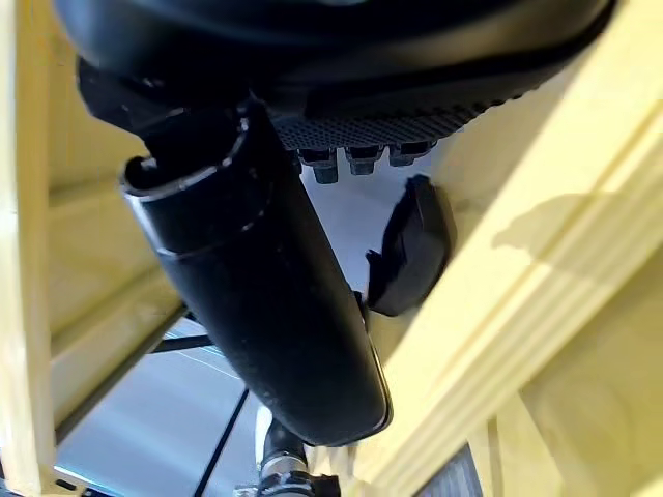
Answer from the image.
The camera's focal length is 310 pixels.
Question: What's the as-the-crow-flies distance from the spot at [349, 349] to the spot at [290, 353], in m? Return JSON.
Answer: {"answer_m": 0.014}

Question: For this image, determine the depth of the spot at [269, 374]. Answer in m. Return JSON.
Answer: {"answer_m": 0.071}

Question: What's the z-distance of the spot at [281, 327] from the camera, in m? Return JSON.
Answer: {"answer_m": 0.064}

